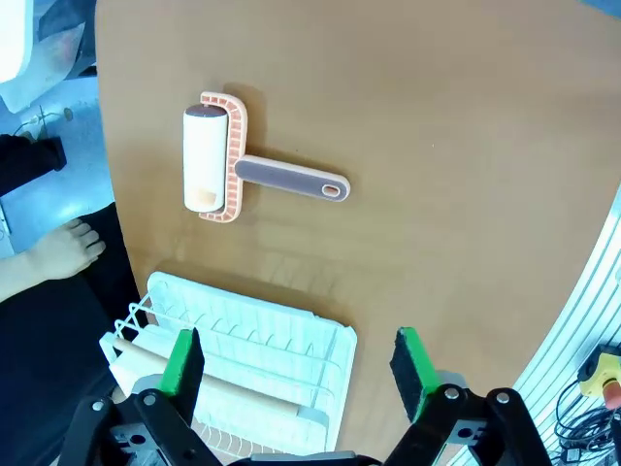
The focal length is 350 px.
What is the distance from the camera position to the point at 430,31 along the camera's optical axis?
253mm

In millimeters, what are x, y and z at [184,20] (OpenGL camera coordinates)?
(-135, 234, -309)

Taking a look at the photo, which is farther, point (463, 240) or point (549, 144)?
point (463, 240)

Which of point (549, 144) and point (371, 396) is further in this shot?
point (371, 396)

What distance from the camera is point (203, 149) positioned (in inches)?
13.54

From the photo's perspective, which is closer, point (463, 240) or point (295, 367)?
point (463, 240)

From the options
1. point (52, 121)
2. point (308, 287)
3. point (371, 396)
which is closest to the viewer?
point (308, 287)

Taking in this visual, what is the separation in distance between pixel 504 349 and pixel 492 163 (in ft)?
0.814

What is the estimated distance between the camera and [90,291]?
57.7cm

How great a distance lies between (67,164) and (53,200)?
0.369 m

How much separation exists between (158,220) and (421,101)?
1.215ft

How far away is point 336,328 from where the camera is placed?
0.440 meters

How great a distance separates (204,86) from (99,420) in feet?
1.133

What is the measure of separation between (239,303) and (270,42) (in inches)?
12.87

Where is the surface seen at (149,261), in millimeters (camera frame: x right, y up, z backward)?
(-253, -35, -514)

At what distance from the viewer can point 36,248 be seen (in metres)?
0.504

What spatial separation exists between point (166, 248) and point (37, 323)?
0.307 meters

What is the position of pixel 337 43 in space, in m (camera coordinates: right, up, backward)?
(0.024, 0.177, -0.284)

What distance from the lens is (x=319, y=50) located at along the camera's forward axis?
29.2cm

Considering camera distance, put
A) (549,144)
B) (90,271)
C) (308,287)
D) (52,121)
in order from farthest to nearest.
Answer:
1. (52,121)
2. (90,271)
3. (308,287)
4. (549,144)

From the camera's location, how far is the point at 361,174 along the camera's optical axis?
34.1cm

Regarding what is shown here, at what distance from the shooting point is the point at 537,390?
1.742 ft

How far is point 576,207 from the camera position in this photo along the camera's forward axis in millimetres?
277
